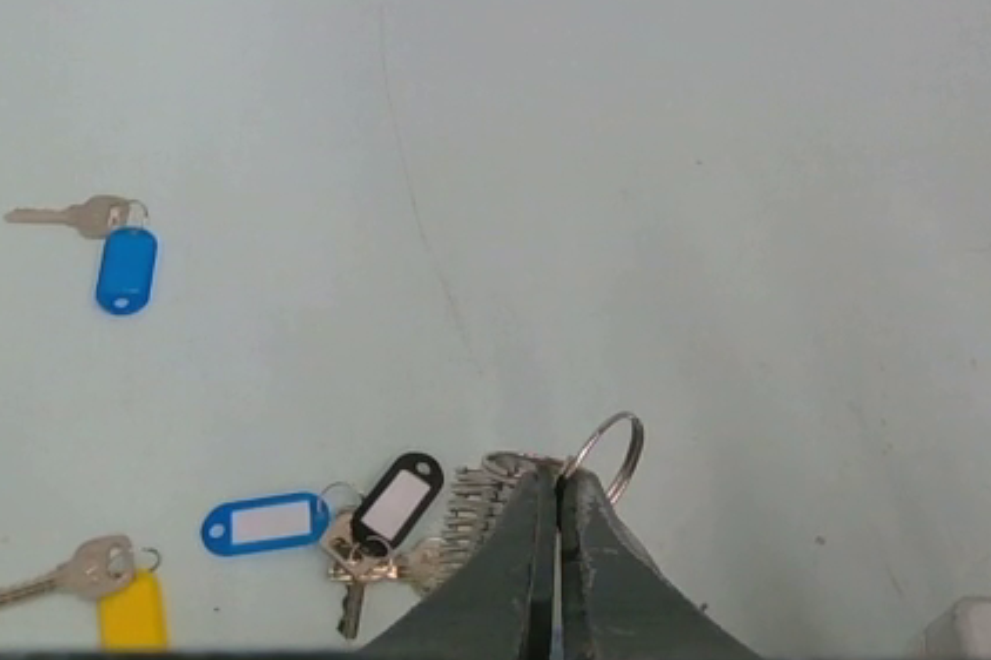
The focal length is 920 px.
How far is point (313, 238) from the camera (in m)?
0.433
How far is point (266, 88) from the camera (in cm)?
48.0
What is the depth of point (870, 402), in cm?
42.6
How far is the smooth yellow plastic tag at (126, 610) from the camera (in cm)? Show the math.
Physical size ~ 2.2 cm
Edges: (99, 610), (163, 610)
Apparent size = 163 - 99 = 64 px
Depth = focal length * physical size / apparent size = 920 * 2.2 / 64 = 31.6 cm
